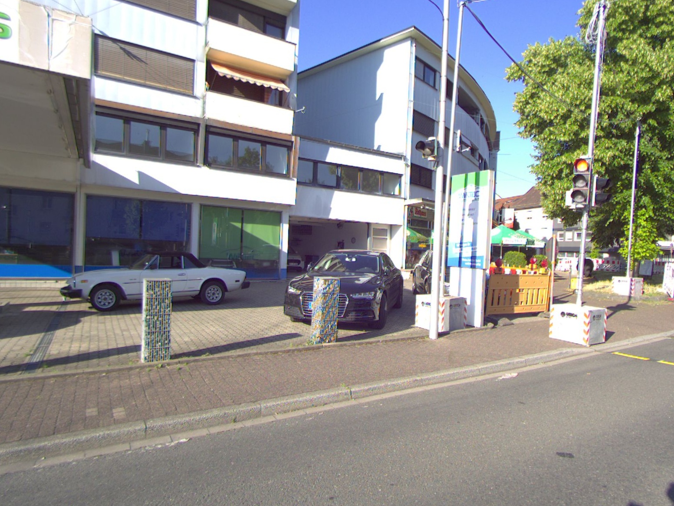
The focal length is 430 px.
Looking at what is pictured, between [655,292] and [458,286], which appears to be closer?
[458,286]

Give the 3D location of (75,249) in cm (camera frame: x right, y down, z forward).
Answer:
(-875, -11, 1478)

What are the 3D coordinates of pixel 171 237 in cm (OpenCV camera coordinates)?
(-613, -54, 1623)

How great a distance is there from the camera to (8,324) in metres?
7.60

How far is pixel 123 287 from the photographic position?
9688 mm

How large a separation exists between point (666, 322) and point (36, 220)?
60.1ft

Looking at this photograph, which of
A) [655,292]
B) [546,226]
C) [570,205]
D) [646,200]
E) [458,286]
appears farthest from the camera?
[546,226]

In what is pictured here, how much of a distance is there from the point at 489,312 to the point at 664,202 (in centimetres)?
1216

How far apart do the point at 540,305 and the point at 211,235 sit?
477 inches

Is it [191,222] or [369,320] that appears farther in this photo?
[191,222]

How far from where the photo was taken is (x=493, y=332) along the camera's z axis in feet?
25.2

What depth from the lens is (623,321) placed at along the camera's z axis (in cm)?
977

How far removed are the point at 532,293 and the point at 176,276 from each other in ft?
28.2

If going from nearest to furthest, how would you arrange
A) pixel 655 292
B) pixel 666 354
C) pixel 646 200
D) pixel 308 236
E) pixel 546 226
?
pixel 666 354 < pixel 655 292 < pixel 646 200 < pixel 308 236 < pixel 546 226

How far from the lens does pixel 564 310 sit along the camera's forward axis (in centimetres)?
762

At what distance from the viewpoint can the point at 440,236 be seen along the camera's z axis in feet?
26.9

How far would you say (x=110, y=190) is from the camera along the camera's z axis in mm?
15192

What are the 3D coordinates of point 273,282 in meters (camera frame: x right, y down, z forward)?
(-2.40, 1.05, 16.31)

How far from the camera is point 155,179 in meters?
15.3

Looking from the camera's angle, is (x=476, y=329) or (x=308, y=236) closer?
(x=476, y=329)

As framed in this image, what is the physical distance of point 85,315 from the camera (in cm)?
862

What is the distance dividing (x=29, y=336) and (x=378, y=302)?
554 cm

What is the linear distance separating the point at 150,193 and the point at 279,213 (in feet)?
16.3
